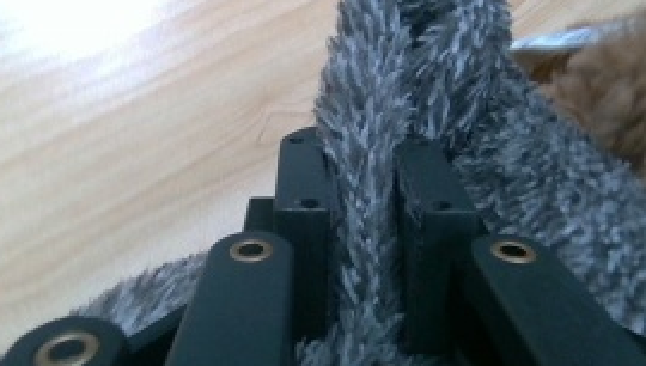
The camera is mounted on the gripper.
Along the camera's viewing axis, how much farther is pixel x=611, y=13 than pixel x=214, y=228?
~11.0 cm
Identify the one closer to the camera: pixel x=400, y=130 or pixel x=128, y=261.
pixel x=400, y=130
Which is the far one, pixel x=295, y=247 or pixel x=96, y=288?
pixel x=96, y=288
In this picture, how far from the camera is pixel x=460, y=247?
~8.5 cm
